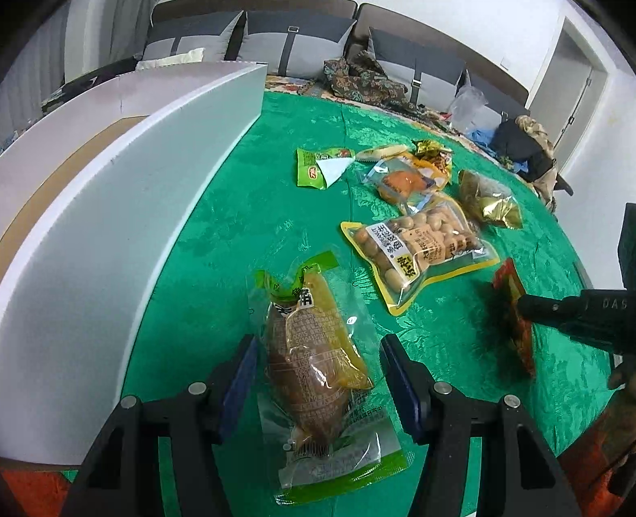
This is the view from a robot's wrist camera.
<question>how far away is the point at (249,100) from the camera in this shot</question>
<answer>279 mm</answer>
<question>Assess if the point at (438,262) is at a larger distance from the camera than the point at (368,422). Yes or no?</question>
<answer>yes</answer>
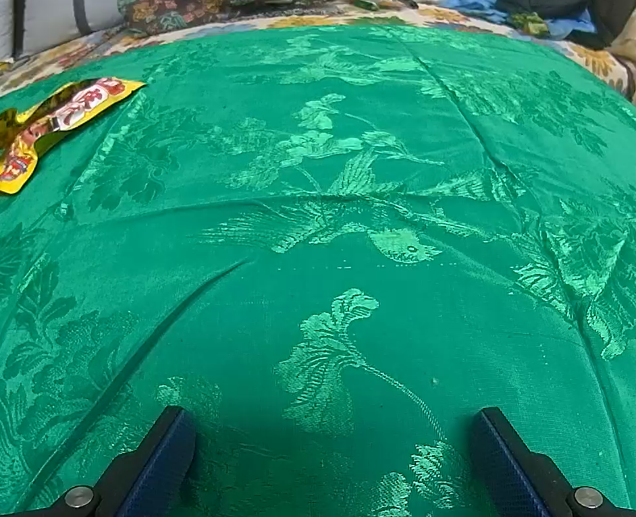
<question>how far away is the point at (424,25) from the camera in this shot</question>
<answer>712 mm</answer>
<question>Assess if the point at (556,203) is at a larger distance from the camera than the point at (363,461). Yes or no?</question>
<answer>yes</answer>
